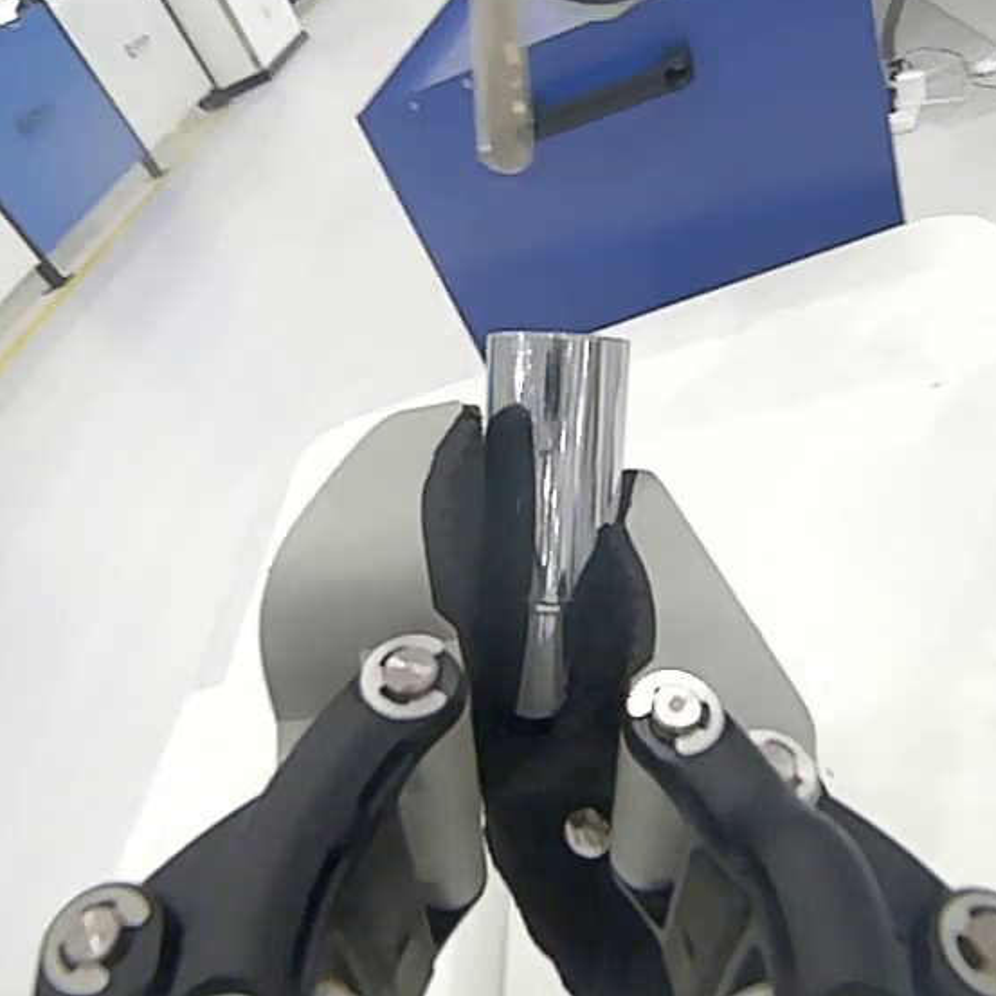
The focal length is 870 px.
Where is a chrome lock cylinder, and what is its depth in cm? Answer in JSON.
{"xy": [559, 420], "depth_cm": 11.6}
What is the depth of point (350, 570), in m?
0.101
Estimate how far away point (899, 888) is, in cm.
7.6
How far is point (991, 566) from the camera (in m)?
0.419
